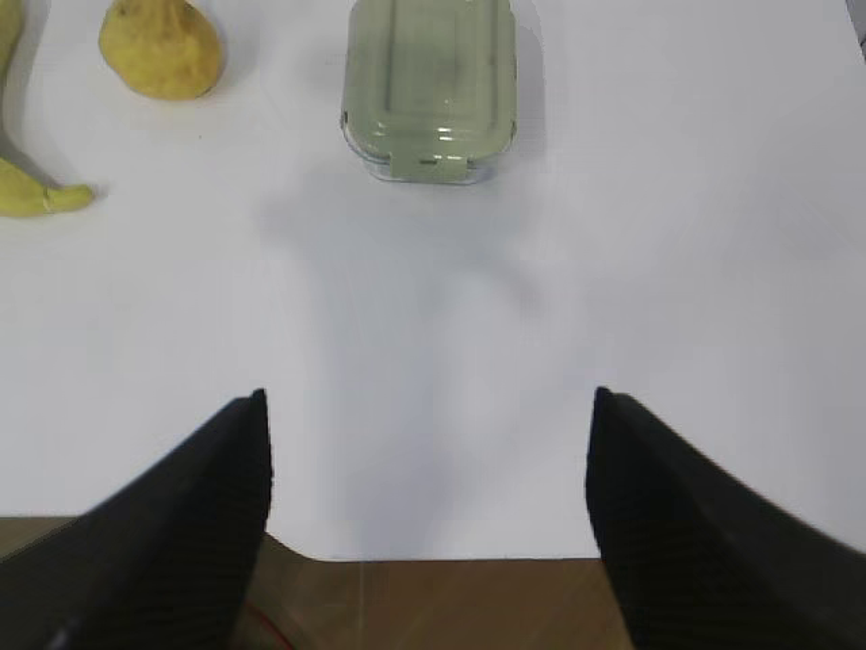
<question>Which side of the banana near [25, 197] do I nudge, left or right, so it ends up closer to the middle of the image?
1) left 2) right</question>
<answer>1</answer>
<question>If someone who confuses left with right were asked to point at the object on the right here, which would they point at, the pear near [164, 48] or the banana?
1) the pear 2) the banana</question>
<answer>2</answer>
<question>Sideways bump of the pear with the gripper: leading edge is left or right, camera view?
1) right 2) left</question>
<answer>2</answer>
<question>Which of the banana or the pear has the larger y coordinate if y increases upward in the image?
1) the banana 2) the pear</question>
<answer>2</answer>
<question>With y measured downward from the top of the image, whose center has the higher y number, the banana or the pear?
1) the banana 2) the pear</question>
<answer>1</answer>
